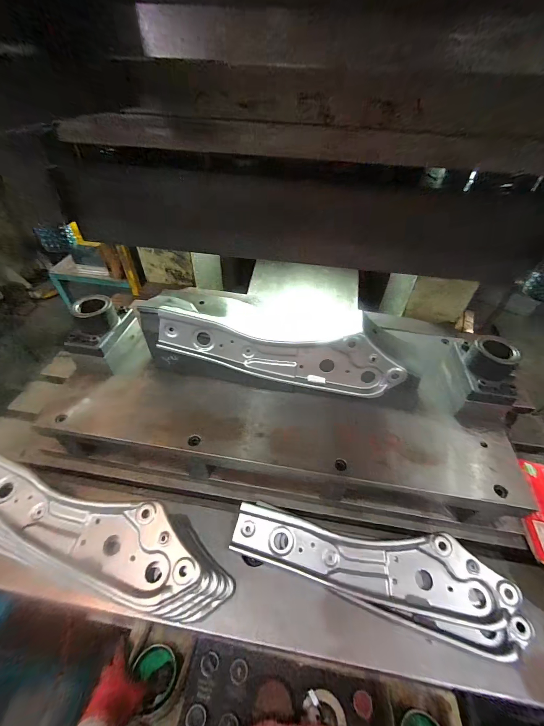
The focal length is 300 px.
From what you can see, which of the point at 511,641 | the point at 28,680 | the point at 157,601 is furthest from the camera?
the point at 28,680

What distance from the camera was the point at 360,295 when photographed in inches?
48.96

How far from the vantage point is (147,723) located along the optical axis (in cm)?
46.3

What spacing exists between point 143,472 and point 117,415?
0.132m

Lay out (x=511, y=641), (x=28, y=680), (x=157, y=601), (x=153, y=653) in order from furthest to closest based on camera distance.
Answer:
(x=28, y=680), (x=153, y=653), (x=511, y=641), (x=157, y=601)

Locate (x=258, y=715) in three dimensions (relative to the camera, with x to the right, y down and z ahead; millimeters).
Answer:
(-20, 527, 445)

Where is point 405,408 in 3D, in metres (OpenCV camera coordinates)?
(0.257, 0.088, 0.575)

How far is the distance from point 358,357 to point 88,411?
19.73 inches

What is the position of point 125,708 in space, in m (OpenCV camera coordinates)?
(-0.204, 0.480, 0.413)

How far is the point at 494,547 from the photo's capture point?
0.551m

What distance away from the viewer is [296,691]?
1.535 feet

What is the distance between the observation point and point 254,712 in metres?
0.450

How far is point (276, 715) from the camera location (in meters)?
0.446

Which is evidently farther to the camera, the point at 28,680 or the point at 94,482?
the point at 28,680

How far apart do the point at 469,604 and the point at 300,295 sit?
1.029 metres

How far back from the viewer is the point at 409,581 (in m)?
0.466

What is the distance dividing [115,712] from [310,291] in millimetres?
1192

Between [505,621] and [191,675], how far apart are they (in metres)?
0.501

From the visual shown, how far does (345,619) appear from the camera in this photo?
45.1 centimetres

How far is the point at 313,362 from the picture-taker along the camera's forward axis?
1.751ft

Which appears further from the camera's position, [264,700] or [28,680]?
[28,680]

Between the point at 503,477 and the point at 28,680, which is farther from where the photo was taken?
the point at 28,680

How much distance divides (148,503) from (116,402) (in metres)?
0.218
